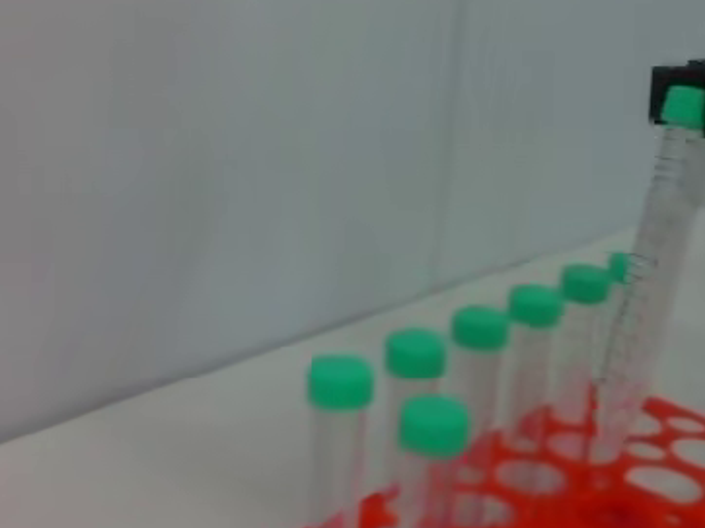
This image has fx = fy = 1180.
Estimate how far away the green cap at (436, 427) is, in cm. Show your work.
Actual size ≈ 2.0 cm
Endpoints: (400, 427), (468, 427)
Apparent size = 468 - 400 = 68 px
Depth = focal length · actual size / apparent size = 1180 · 2.0 / 68 = 34.7 cm
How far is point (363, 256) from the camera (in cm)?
68.9
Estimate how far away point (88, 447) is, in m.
0.539
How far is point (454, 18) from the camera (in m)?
0.683
